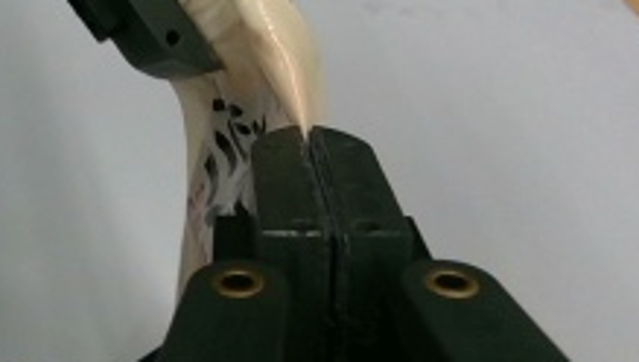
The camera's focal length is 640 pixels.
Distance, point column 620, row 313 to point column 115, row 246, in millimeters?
243mm
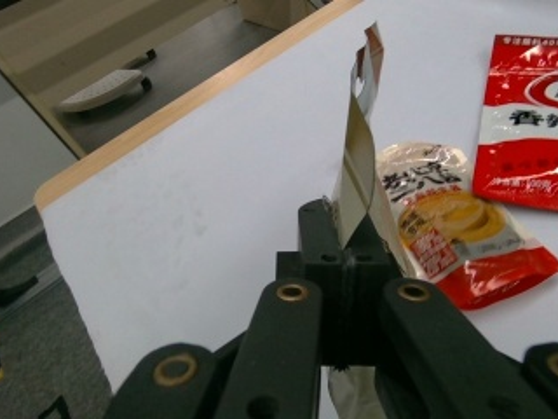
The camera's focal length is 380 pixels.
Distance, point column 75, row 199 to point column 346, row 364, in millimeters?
424mm
